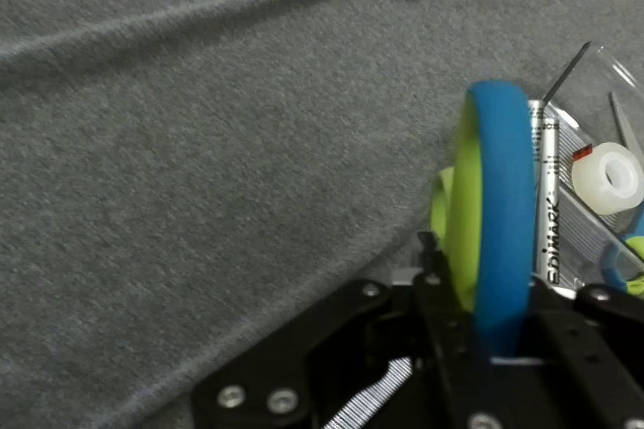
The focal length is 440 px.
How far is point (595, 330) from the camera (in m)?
0.108
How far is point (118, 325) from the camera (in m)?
0.212
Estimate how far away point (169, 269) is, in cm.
22.6
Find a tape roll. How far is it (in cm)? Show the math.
Pixel: (607, 178)
Edge pixels: (597, 145), (619, 212)
Size in the image = √((619 − 597)² + (212 − 145)²) = 71 px
Real size ≈ 5.3 cm
Depth = focal length × real size ÷ size in the image = 440 × 5.3 ÷ 71 = 32.8 cm
